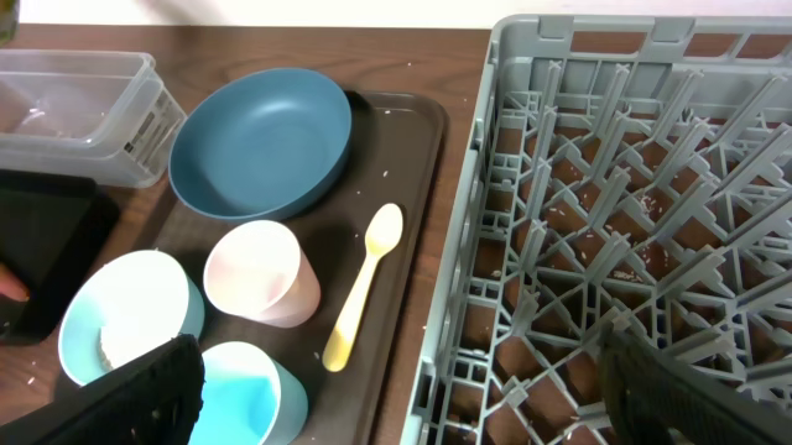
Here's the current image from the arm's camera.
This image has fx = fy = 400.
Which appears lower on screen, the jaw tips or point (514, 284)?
The jaw tips.
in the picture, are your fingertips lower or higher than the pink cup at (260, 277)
Lower.
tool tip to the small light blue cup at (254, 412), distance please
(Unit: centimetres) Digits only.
28.7
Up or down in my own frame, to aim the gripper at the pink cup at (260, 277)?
down
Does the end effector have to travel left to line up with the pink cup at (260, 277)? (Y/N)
Y.
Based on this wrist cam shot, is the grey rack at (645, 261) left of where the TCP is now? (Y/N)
N.
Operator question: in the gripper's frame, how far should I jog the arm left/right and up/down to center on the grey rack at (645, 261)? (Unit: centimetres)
right by 20.9 / down by 9.8
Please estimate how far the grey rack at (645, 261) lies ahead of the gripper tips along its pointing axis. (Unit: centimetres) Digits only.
21.8
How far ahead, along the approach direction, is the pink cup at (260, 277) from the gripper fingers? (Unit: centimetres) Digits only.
21.9
